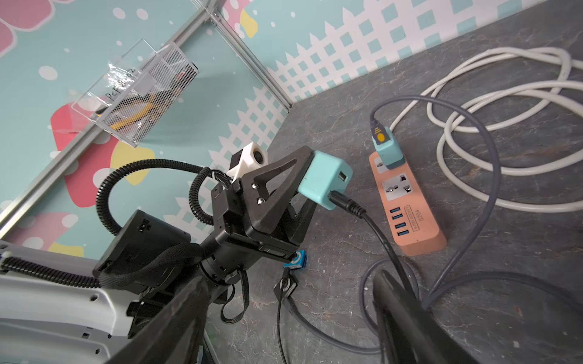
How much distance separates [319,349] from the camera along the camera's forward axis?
268mm

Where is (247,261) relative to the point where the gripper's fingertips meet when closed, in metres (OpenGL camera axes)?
(-0.040, -0.029, -0.111)

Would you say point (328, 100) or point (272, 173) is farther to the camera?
point (328, 100)

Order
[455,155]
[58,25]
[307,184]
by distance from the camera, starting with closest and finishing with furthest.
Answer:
[307,184] → [455,155] → [58,25]

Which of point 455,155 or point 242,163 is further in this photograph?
point 455,155

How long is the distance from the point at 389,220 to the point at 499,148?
158 millimetres

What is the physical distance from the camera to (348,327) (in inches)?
10.22

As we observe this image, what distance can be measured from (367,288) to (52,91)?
784mm

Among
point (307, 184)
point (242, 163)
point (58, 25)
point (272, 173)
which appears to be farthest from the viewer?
point (58, 25)

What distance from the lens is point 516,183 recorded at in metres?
0.224

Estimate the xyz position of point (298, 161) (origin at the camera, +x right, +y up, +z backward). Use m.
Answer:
(0.011, 0.013, -0.188)

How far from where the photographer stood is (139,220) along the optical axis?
0.187 m

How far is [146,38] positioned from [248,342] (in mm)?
773

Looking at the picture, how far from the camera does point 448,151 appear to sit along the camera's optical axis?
29.5 centimetres

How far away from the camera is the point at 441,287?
207mm

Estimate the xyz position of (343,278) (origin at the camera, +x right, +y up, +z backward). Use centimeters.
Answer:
(8.3, -13.9, -29.9)

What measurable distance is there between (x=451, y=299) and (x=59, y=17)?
3.009 ft

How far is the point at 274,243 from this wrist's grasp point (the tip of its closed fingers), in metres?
0.100

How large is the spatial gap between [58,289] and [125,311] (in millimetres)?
63

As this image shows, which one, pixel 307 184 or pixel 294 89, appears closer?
pixel 307 184

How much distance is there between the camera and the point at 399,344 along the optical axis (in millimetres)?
79

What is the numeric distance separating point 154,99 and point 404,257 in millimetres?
594

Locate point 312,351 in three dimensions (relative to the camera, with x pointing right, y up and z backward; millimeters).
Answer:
(35, -219, -273)

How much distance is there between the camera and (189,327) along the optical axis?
8.4cm

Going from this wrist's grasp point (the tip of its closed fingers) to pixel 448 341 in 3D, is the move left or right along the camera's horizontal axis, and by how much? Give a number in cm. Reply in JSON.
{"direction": "right", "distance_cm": 4.5}

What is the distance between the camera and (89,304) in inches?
7.93

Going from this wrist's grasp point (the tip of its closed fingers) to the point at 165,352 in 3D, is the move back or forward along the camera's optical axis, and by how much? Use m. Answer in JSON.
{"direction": "back", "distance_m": 0.025}
